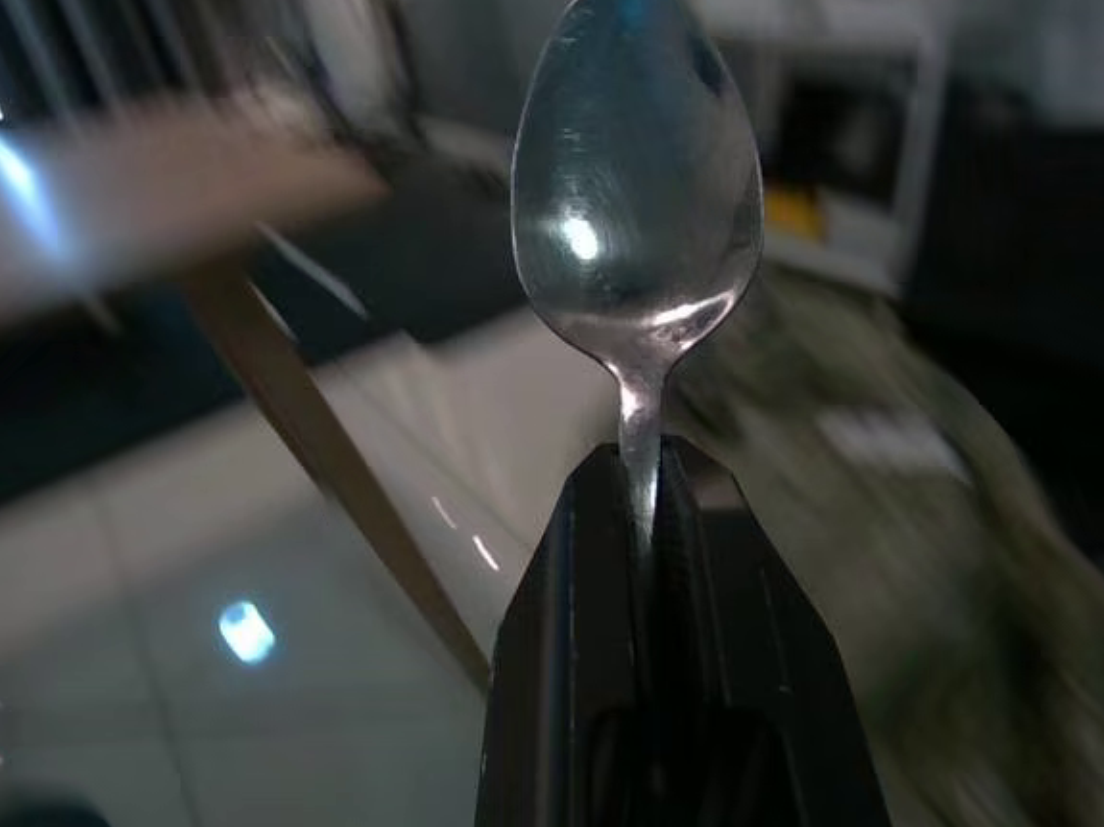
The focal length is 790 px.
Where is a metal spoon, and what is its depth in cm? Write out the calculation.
Location: (638, 164)
Edge pixels: (517, 267), (755, 267)
Size in pixels = 755 − 517 = 238 px
Physical size ≈ 3.8 cm
Depth = focal length × physical size / size in pixels = 790 × 3.8 / 238 = 12.6 cm
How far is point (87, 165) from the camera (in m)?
0.835
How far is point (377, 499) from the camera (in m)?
0.879
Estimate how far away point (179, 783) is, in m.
0.930
